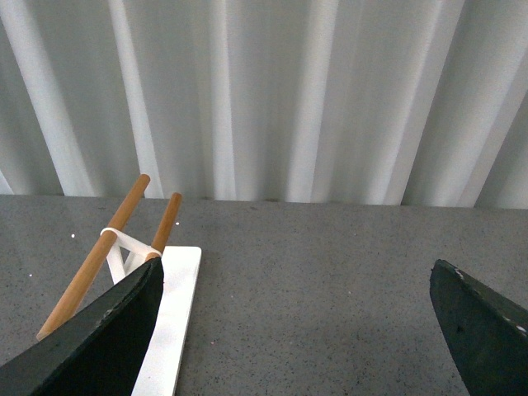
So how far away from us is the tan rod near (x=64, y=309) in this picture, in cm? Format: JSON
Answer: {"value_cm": 25.2}
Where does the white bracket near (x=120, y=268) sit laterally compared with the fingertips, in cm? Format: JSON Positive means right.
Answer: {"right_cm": -16.7}
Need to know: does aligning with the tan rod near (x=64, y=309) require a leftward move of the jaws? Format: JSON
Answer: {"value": true}
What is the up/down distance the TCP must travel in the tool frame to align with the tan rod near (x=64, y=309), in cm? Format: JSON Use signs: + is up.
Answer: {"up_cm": -12.8}
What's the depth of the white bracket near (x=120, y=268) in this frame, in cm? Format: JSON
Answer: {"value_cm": 36.2}
